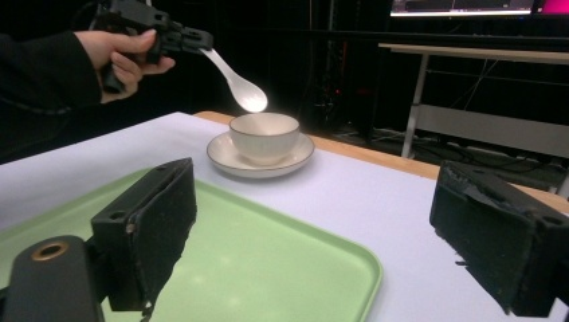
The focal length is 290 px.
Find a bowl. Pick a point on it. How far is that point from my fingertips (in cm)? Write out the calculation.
Where the fingertips would meet: pixel (307, 177), depth ≈ 11.2 cm
Bowl: pixel (267, 144), depth ≈ 43.4 cm
Ahead = object depth − fingertip depth = 43.4 − 11.2 = 32.2 cm
Right of the fingertips ≈ -3.3 cm
Down from the fingertips ≈ -3.1 cm
Distance = √(ahead² + right² + down²) = √(32.2² + (-3.3)² + (-3.1)²) = 32.5 cm
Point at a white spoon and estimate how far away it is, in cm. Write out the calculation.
Location: (250, 97)
Opposite edges: (201, 48), (262, 109)
Apparent size = √((262 − 201)² + (109 − 48)²) = 86 px
Physical size ≈ 12.5 cm
Depth = focal length × physical size ÷ apparent size = 290 × 12.5 ÷ 86 = 42.2 cm
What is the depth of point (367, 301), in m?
0.257
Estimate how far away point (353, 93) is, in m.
2.293
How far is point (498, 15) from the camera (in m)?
1.713
